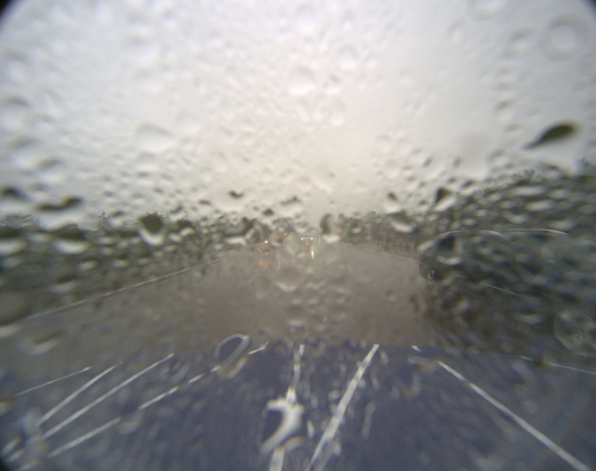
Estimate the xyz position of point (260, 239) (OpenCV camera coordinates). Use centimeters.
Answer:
(-808, 81, 4734)

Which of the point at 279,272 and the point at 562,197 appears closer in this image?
the point at 279,272

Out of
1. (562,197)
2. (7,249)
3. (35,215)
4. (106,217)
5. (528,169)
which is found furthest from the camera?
(106,217)

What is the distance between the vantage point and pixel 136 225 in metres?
32.7

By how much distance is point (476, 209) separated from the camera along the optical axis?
115 ft

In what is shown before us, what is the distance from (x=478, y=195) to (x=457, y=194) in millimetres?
7573

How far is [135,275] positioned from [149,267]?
124 inches

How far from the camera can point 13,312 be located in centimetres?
569

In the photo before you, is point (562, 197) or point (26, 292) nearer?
point (26, 292)

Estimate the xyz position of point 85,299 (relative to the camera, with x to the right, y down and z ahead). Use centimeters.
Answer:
(-615, 187, 649)

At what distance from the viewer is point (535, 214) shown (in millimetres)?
25722

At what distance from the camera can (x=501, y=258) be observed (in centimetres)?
480

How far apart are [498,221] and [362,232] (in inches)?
751

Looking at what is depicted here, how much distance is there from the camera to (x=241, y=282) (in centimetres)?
777

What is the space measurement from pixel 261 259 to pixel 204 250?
867 cm

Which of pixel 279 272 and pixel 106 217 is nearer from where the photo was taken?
pixel 279 272

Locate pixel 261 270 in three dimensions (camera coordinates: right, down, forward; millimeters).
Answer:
(-1659, 1634, 10121)

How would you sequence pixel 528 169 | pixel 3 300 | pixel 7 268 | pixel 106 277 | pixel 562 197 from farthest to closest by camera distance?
pixel 528 169, pixel 562 197, pixel 106 277, pixel 7 268, pixel 3 300

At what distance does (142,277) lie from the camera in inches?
395

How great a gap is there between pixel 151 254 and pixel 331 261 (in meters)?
11.1

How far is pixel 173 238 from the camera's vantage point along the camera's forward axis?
3025 centimetres

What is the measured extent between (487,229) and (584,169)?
12.0m

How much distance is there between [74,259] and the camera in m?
9.38
